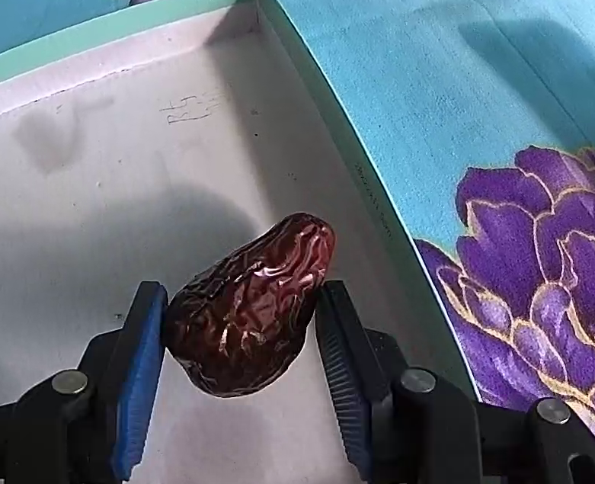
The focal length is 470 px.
Along the camera's viewing axis, the spot at pixel (152, 440) is 13.3 centimetres out.
The depth of the spot at pixel (15, 146) is 18.1 centimetres.
The depth of the spot at pixel (190, 187) is 17.0 centimetres.
The spot at pixel (235, 376) appears at a camera distance of 11.0 centimetres.
The spot at pixel (489, 294) sits 15.1 centimetres from the camera.
